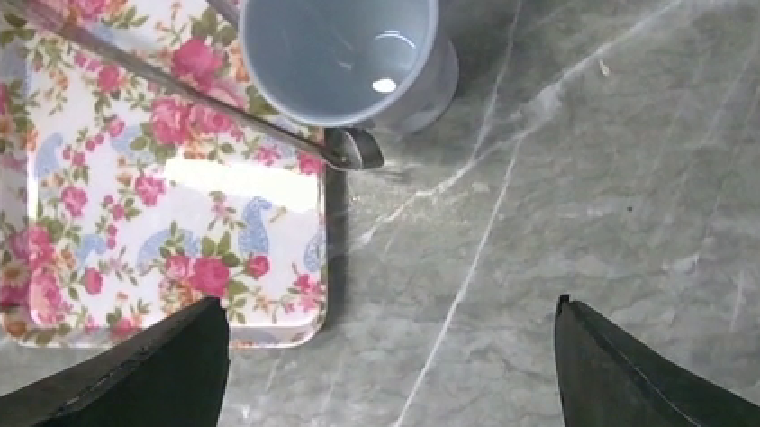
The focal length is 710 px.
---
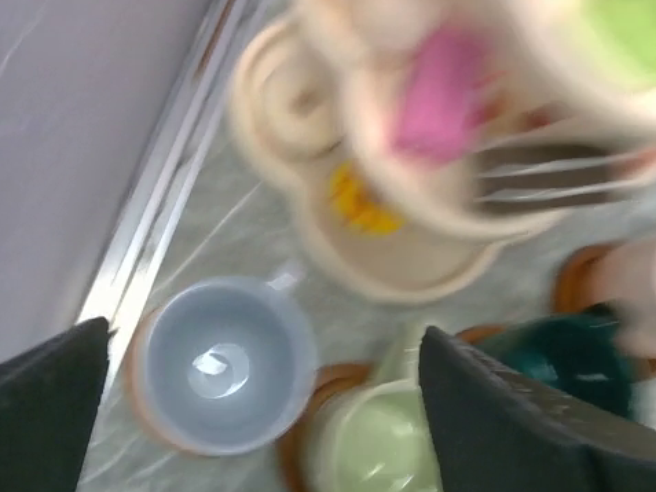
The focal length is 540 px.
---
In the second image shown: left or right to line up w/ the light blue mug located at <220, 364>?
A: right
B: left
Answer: B
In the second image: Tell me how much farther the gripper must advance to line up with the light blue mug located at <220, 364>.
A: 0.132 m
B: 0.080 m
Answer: B
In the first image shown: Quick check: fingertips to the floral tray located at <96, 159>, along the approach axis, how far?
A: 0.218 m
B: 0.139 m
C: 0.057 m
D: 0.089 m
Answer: A
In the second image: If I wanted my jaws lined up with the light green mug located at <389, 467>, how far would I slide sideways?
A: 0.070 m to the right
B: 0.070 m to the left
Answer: A
